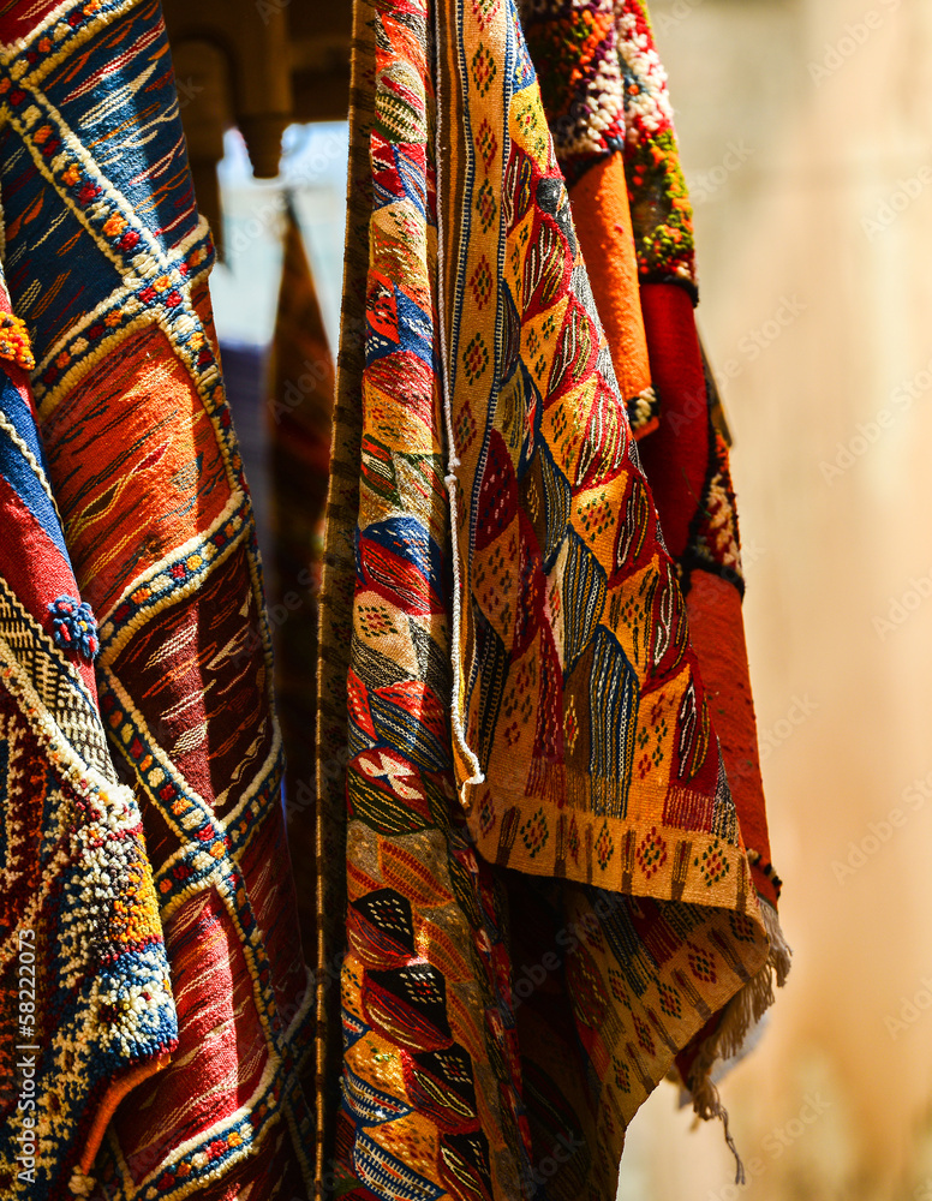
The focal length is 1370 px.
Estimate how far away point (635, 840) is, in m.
1.27
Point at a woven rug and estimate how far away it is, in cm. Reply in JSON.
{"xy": [296, 541], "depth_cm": 166.7}
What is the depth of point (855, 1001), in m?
1.97
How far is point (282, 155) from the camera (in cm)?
171.7
